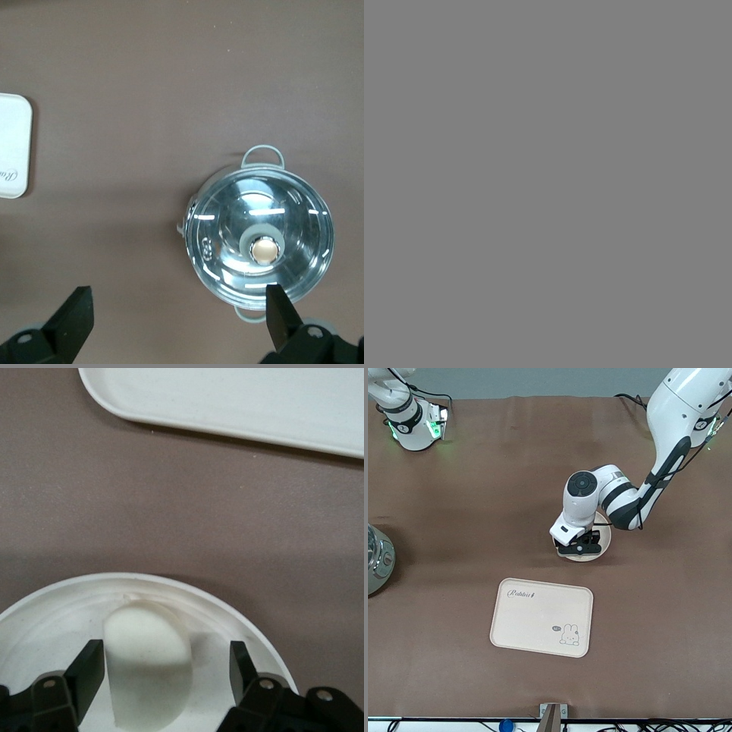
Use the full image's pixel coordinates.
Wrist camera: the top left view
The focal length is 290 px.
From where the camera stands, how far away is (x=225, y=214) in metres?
0.569

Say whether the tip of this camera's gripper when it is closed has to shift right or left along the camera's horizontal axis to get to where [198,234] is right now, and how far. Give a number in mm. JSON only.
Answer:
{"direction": "right", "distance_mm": 31}

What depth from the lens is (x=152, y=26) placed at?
59.4 centimetres

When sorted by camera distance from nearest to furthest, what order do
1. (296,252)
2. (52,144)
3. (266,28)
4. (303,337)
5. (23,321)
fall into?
(303,337) → (296,252) → (266,28) → (52,144) → (23,321)

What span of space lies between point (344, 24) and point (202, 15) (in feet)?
0.907

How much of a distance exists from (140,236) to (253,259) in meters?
0.287

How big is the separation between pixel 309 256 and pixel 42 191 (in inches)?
21.97

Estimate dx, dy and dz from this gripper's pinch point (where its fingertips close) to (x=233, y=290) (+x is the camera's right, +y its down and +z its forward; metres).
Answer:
(0.091, 0.129, 0.343)

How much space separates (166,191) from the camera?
621 mm

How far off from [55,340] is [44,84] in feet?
2.060

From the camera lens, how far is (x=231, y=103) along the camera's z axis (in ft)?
1.933

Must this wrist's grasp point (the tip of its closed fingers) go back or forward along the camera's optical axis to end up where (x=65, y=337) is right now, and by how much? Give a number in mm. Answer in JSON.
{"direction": "back", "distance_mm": 44}

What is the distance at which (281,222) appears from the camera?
546 millimetres

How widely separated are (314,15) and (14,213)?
2.457 ft

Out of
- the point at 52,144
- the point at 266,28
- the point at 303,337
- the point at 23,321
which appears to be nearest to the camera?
the point at 303,337

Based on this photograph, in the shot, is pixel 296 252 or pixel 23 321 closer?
pixel 296 252

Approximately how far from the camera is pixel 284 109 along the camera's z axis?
0.578m

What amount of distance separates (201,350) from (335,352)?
25.03 inches

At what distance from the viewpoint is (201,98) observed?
0.595m

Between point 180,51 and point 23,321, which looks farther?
point 23,321

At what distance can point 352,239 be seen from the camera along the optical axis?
23.02 inches

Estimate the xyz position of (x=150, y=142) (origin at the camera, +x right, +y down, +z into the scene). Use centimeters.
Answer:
(-6.5, -8.3, 61.6)

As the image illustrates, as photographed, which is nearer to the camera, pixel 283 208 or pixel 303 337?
pixel 303 337

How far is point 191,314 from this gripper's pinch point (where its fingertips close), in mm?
529

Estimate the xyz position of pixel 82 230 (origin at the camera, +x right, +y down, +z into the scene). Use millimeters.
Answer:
(-215, 107, 651)

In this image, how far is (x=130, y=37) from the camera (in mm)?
601

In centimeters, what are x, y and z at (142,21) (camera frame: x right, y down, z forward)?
(-8.0, -32.4, 59.5)
